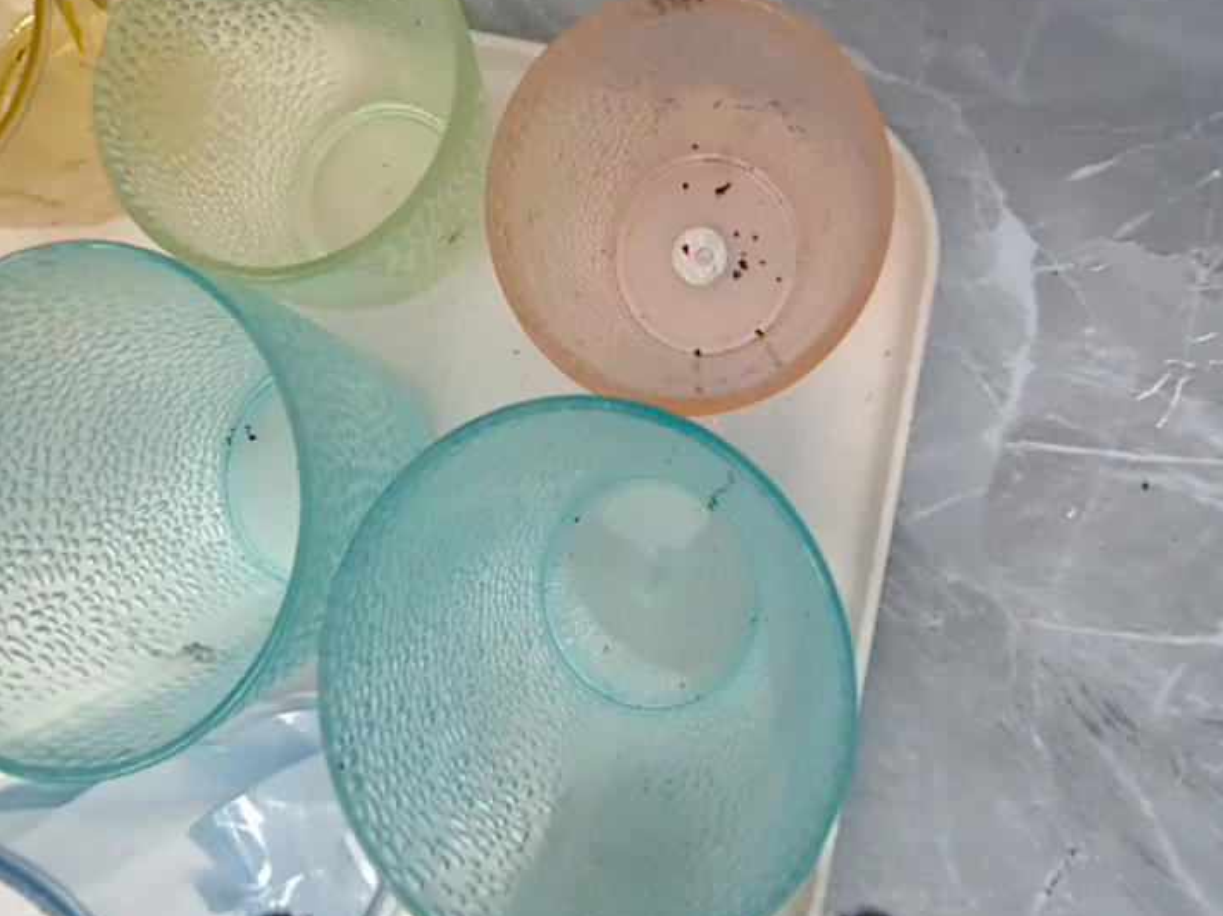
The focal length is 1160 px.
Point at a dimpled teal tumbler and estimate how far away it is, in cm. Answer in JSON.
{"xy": [589, 686], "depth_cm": 17.0}
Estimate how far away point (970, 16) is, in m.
0.29
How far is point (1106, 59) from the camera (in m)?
0.28
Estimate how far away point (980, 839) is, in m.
0.27
